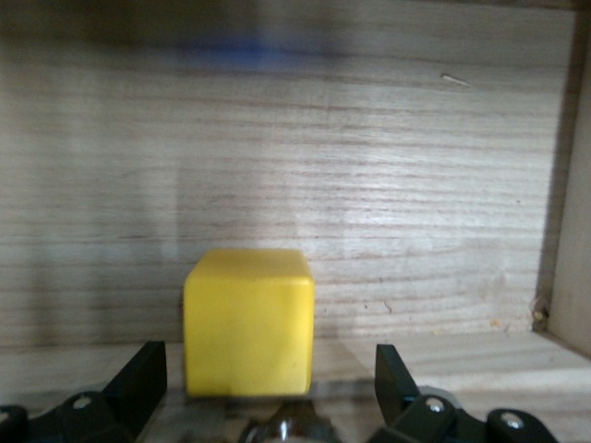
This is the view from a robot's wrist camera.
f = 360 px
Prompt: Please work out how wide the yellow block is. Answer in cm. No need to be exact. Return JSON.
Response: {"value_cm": 5}

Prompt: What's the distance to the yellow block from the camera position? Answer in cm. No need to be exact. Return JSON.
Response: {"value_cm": 13}

